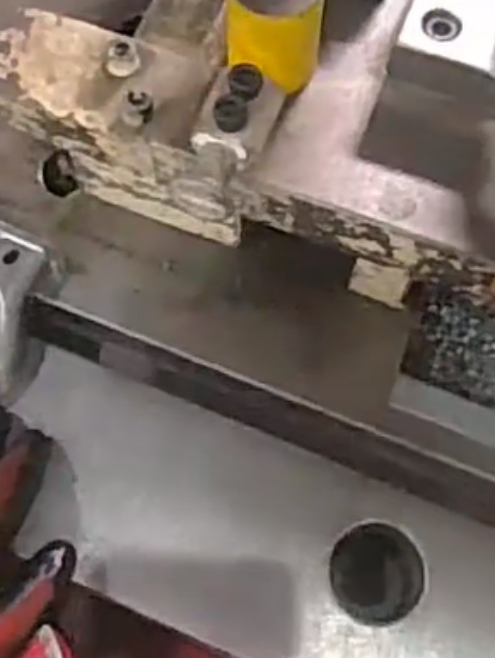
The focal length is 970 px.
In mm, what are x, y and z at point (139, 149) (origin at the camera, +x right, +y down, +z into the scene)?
(-62, -103, 543)

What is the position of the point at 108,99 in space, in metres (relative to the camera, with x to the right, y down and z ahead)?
(-0.081, -0.133, 0.548)

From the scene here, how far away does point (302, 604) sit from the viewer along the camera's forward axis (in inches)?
21.27

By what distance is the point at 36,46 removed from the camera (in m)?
0.561

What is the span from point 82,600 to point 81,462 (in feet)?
0.266

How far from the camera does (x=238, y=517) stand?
56.3 centimetres

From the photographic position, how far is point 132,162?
55.5 centimetres

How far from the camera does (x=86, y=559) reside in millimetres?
546

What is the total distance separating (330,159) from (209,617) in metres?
0.255

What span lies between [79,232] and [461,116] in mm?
245

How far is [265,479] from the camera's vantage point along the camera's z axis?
1.874ft

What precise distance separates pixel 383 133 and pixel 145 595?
0.926 ft

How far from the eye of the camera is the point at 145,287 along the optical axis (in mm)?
607

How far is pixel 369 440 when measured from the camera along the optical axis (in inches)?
22.28

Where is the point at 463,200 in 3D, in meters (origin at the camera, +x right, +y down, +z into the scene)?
(0.116, -0.071, 0.531)

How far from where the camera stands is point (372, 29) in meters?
0.551
